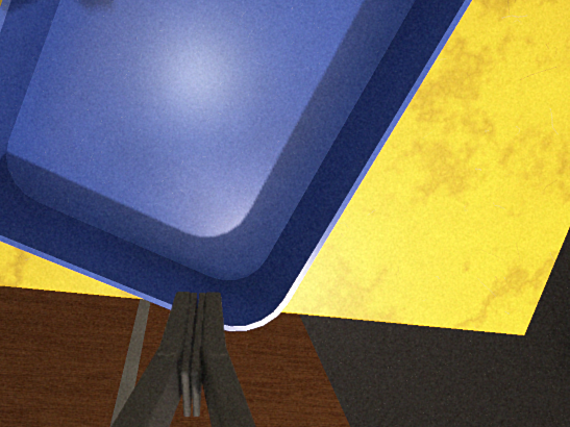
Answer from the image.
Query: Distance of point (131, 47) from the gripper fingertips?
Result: about 20.1 cm
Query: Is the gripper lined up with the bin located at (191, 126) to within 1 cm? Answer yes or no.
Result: no
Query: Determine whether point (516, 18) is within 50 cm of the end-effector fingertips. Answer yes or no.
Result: yes
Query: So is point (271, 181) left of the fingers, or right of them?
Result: right
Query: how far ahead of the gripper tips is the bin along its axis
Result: about 17.8 cm
